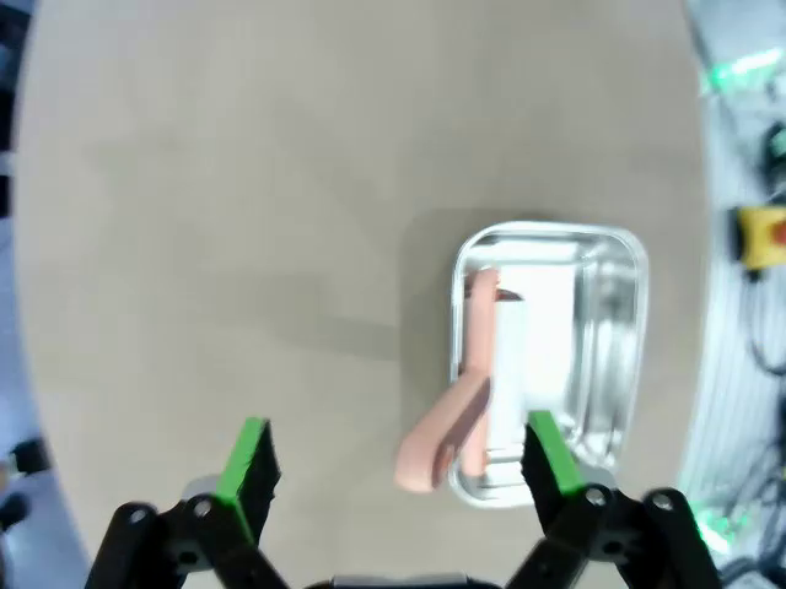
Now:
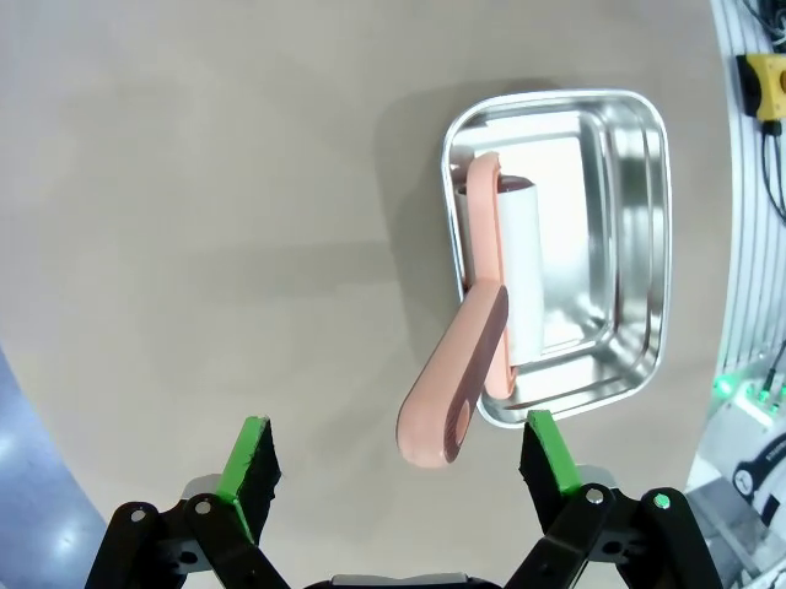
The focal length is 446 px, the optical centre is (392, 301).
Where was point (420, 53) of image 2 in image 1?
[454, 175]
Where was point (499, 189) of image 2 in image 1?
[496, 298]
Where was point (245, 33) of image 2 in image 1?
[315, 126]
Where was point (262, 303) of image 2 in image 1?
[277, 358]
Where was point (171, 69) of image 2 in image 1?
[247, 138]
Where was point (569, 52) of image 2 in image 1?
[576, 192]
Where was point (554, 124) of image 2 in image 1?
[551, 253]
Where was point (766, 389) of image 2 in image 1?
[726, 517]
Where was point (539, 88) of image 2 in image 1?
[546, 220]
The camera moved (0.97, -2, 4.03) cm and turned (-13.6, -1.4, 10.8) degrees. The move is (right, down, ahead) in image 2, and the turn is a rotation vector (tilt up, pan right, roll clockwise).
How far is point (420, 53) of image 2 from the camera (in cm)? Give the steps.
In image 1: (454, 175)
Lens distortion: too large to triangulate
Estimated depth: about 22.4 cm
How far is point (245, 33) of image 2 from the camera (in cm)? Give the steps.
In image 1: (315, 126)
Lens distortion: too large to triangulate
Estimated depth: about 21.1 cm
